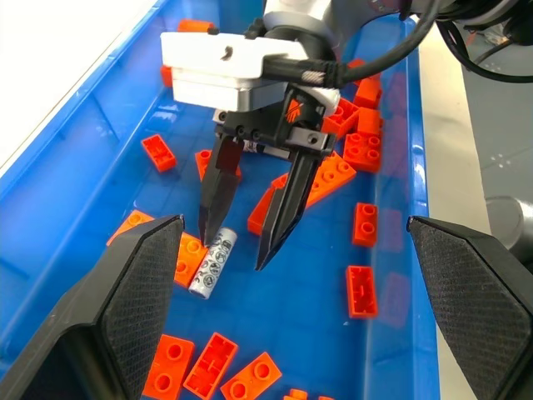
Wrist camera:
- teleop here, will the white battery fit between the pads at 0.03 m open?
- Yes.
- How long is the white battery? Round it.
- About 0.05 m, I think.
